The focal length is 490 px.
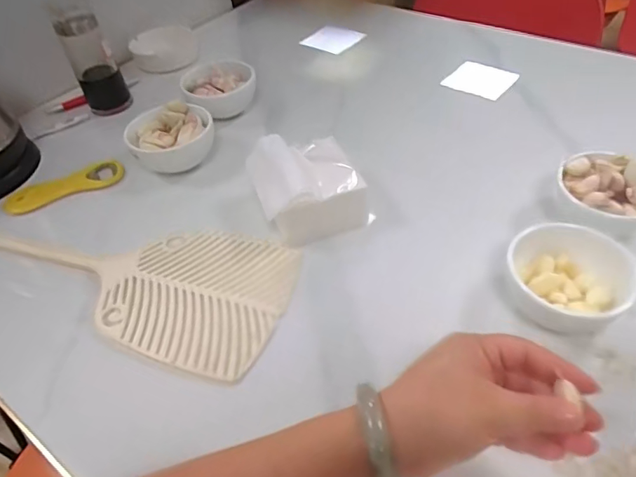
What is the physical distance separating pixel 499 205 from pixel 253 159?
254 millimetres

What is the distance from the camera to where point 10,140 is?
60.3cm

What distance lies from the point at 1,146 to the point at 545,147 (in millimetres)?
640

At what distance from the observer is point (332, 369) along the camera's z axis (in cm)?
38.4

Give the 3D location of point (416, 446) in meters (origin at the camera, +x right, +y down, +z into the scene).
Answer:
(0.052, 0.110, 0.257)

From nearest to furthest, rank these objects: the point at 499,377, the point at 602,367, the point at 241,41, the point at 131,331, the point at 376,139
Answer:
the point at 499,377 → the point at 602,367 → the point at 131,331 → the point at 376,139 → the point at 241,41

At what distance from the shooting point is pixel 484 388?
266 millimetres

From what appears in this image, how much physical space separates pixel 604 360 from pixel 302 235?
0.268 meters

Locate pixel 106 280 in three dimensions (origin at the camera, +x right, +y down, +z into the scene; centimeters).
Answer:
(-19.5, 3.9, 45.8)

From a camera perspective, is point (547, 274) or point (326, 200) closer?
point (547, 274)

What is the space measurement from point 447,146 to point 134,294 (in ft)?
1.269

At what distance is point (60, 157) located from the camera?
0.668 meters

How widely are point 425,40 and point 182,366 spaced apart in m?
0.560

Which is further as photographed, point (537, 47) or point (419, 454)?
point (537, 47)

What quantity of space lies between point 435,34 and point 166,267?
0.508 meters

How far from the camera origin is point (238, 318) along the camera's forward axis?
0.428 metres

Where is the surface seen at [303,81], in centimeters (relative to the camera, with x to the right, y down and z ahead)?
(-1.9, -21.4, 66.5)

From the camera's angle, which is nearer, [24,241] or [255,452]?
[255,452]

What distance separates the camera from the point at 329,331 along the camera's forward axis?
1.329ft

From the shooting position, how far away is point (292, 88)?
65.7 cm

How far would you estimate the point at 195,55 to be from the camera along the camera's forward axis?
80.8 centimetres

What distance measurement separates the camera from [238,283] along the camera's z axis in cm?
45.6

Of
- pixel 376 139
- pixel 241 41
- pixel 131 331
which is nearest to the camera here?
pixel 131 331
